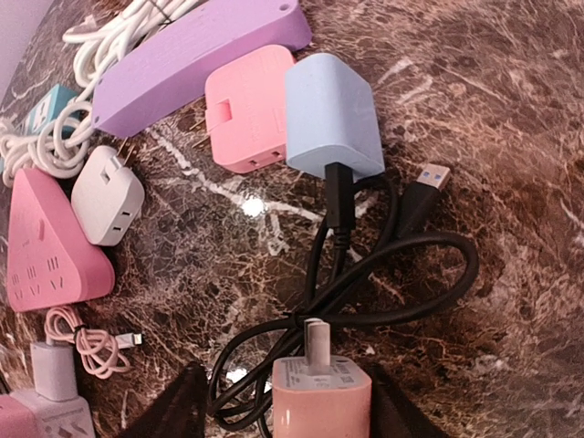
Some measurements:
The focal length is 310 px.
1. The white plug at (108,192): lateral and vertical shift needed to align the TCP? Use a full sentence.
To aim the arm at the white plug at (108,192), jog it 4.6 in to the left and 0.9 in up.
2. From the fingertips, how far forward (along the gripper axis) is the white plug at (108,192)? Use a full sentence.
The approach-axis offset between the TCP and the white plug at (108,192) is 4.4 in.
